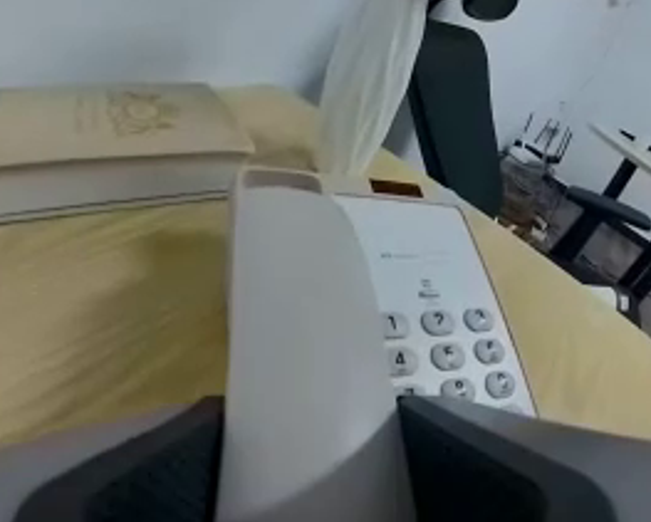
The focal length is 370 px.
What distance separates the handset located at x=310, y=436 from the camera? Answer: It's roughly 8.8 cm from the lens.
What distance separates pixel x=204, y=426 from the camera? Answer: It's roughly 7.9 cm from the lens.
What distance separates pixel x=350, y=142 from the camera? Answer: It's roughly 33.3 cm from the lens.
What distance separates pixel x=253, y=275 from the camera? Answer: It's roughly 11.2 cm from the lens.
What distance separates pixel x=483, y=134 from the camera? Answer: It's roughly 81.9 cm from the lens.
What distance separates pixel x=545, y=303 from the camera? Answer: It's roughly 32.1 cm from the lens.
